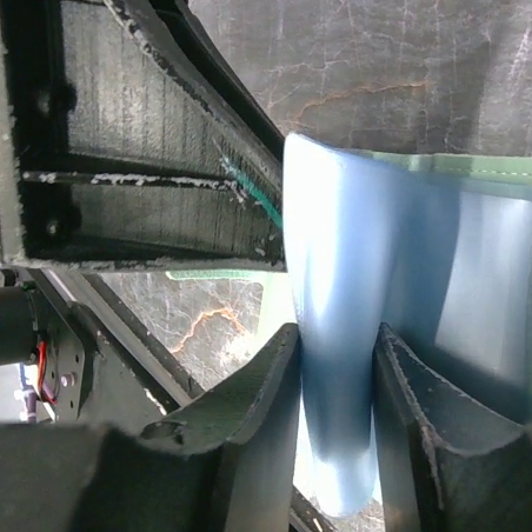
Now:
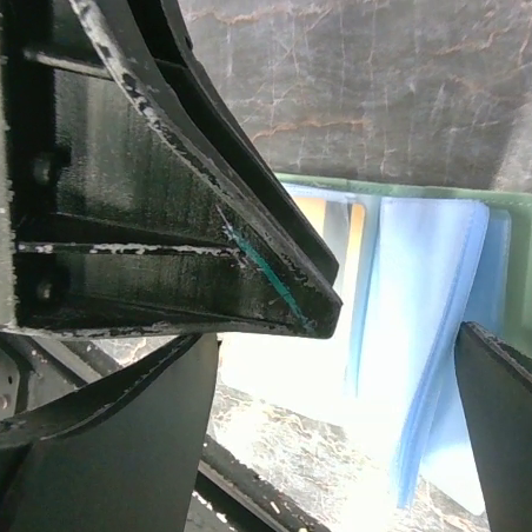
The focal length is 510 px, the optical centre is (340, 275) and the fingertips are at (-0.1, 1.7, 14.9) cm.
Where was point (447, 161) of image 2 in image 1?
[530, 130]
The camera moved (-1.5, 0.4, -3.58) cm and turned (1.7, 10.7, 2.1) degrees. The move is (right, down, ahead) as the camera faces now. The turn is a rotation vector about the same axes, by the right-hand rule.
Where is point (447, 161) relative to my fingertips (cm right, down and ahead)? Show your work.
Match in image 1: (530, 130)
Lens distortion: small
Corrected for the turn = (530, 130) rotated by (-1.7, -10.7, -2.1) degrees = (422, 148)
Shift in x = 422 - 447 = -25 px
Pixels from centre = 422 - 340 = 82 px
Depth = (focal length · move right - pixels from centre · move ahead) / shift = (510 · (-1.5) - 82 · (-3.58)) / (-25) = (-765 - (-293.56)) / (-25) = -471.44 / (-25) = 18.9 cm
Right of the camera = (x - centre x) · depth / focal length = (447 - 340) · 18.9 / 510 = 4.0 cm
Down from the camera = (y - centre y) · depth / focal length = (161 - 275) · 18.9 / 510 = -4.2 cm
Offset = (right, down, depth) - fingertips = (4.0, -4.2, 18.9) - (-0.1, 1.7, 14.9) = (4.1, -5.9, 4.0) cm
Would closing now pinch that exact spot? no
